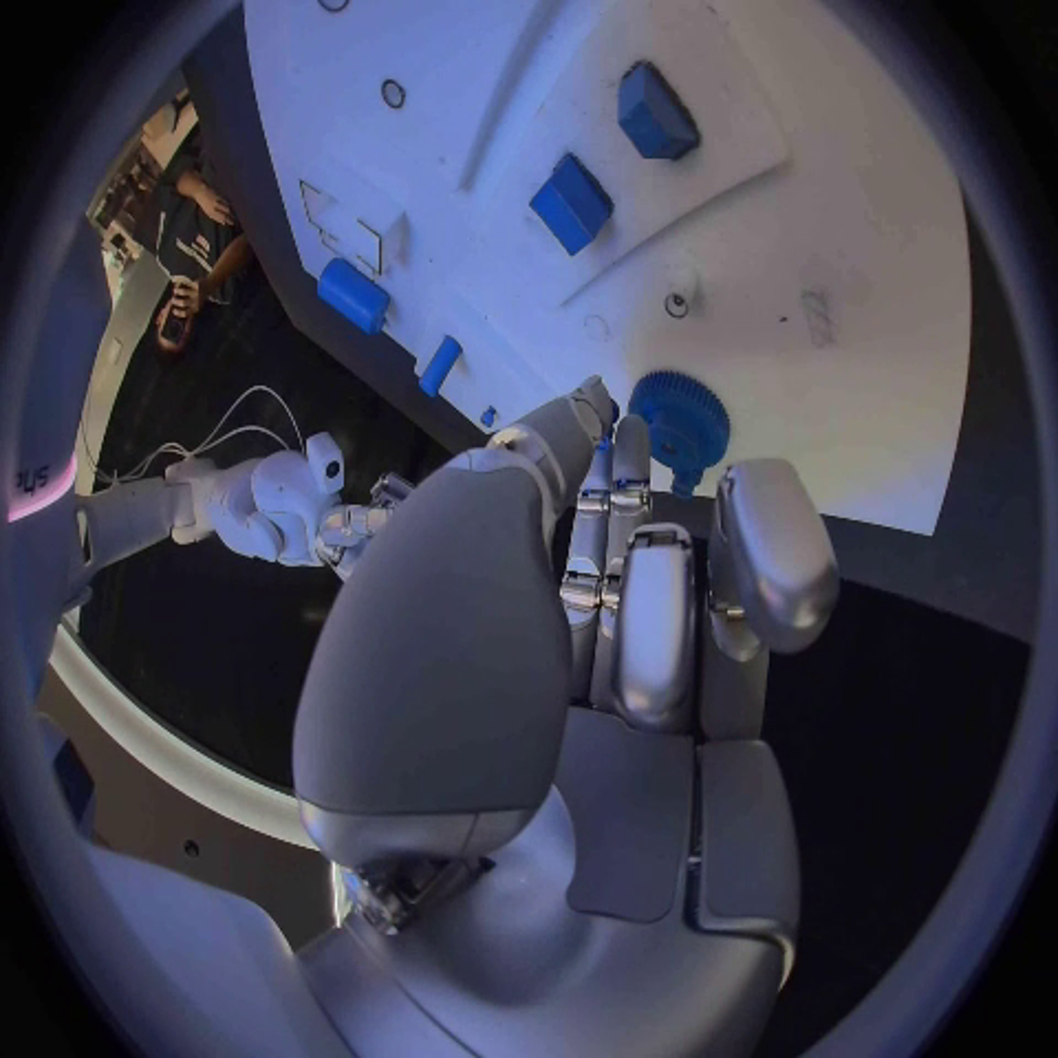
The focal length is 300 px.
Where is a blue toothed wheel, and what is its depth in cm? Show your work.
Pixel: (671, 422)
Opposite edges: (652, 374), (709, 465)
Apparent size = sqrt((709 - 652)^2 + (465 - 374)^2) = 107 px
True size: about 5.3 cm
Depth = focal length * true size / apparent size = 300 * 5.3 / 107 = 14.9 cm
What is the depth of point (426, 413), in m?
0.57
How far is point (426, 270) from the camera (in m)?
0.17
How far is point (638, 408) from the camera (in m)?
0.16
